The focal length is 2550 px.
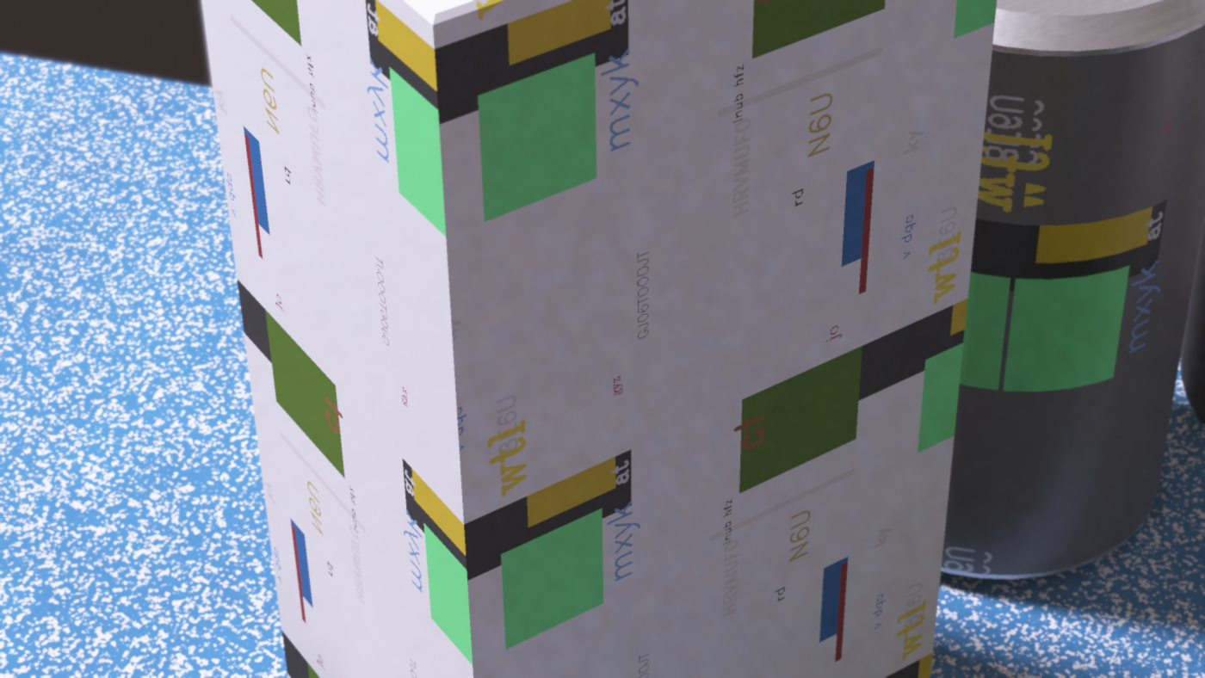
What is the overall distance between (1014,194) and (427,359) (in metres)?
0.131

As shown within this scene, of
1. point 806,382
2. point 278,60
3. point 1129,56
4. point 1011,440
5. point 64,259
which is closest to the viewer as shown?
point 278,60

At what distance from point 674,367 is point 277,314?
0.062 meters

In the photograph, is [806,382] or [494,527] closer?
[494,527]

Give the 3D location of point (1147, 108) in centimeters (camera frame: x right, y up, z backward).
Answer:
(8.7, 3.7, -40.7)

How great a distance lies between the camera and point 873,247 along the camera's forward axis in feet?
1.151

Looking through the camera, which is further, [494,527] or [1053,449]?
[1053,449]

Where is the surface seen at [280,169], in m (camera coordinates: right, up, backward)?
(-0.043, 0.023, -0.343)

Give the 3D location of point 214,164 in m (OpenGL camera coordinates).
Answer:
(-0.089, 0.040, -0.583)

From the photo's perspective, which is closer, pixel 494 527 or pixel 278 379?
pixel 494 527

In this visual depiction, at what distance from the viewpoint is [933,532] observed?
39.6cm

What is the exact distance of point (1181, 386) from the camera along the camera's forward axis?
51.7 centimetres

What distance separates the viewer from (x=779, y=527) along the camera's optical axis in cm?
37.3

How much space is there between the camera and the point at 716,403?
349mm

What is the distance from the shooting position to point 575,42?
0.299 m

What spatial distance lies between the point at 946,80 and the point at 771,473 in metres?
0.063

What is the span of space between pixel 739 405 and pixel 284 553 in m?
0.090

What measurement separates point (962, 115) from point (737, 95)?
0.042 meters

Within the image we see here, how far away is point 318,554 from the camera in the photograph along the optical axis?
389 mm

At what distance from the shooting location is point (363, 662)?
0.390 m

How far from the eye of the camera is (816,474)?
0.371 m

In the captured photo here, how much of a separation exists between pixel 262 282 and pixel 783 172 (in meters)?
0.081

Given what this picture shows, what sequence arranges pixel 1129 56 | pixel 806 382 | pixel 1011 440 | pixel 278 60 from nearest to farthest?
pixel 278 60 < pixel 806 382 < pixel 1129 56 < pixel 1011 440
